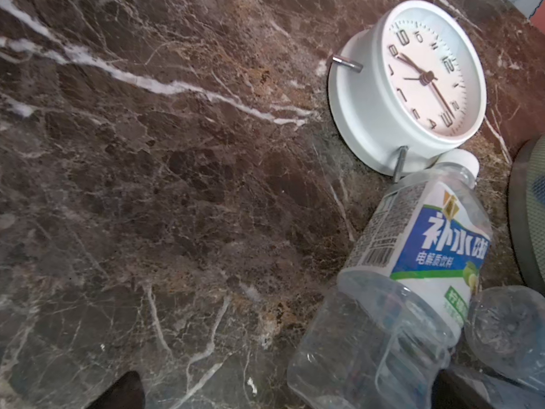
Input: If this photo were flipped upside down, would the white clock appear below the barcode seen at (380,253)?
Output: yes
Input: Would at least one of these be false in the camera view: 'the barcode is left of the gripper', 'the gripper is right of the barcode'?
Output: yes
